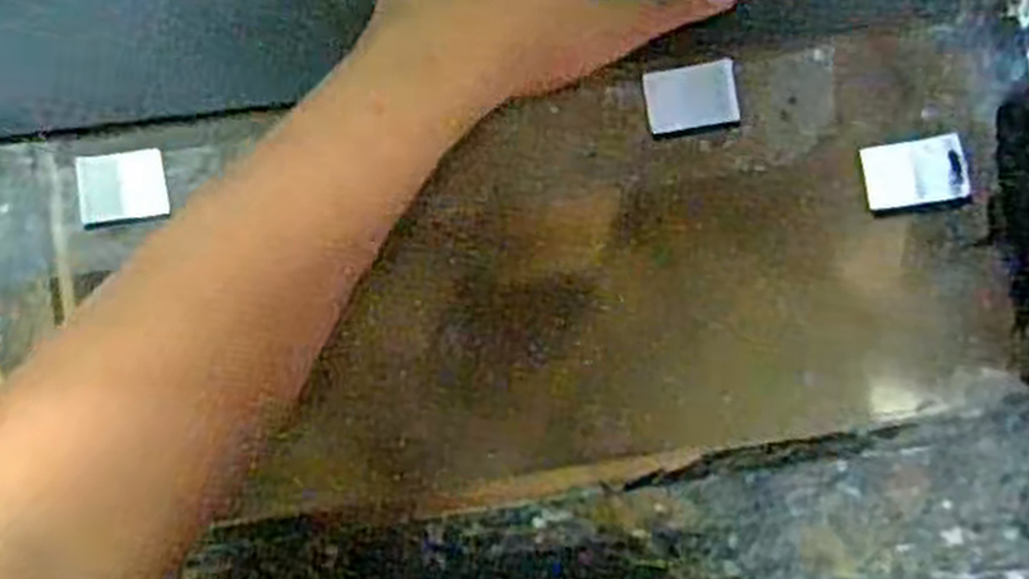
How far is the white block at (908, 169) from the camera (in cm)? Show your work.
Endpoints: (863, 186), (969, 168)
Actual size ≈ 4.6 cm
Size in pixels = √((969 - 863)² + (186 - 168)²) = 108 px
Focal length ≈ 1020 px
Depth = focal length × actual size / size in pixels = 1020 × 4.6 / 108 = 43.4 cm
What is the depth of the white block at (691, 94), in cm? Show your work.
Endpoints: (644, 110), (738, 93)
Actual size ≈ 4.2 cm
Size in pixels = √((738 - 644)² + (110 - 93)²) = 96 px
Depth = focal length × actual size / size in pixels = 1020 × 4.2 / 96 = 44.6 cm
